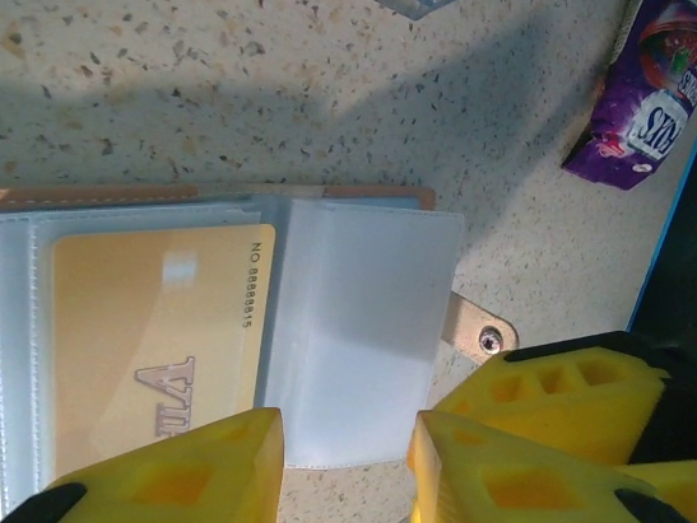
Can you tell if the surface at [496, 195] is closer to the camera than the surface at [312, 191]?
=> No
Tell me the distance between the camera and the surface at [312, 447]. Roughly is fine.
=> 7 in
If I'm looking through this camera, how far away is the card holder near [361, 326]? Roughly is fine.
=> 6 in
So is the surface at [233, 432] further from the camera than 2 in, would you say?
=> Yes
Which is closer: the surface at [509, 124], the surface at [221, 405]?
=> The surface at [221, 405]
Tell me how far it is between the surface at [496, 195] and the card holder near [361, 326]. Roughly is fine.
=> 5 in
